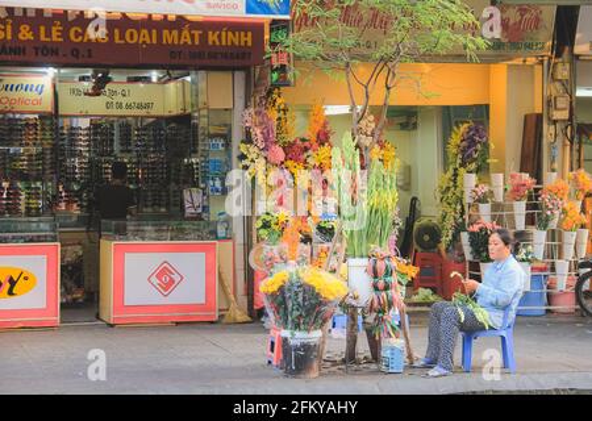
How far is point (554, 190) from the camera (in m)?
14.781
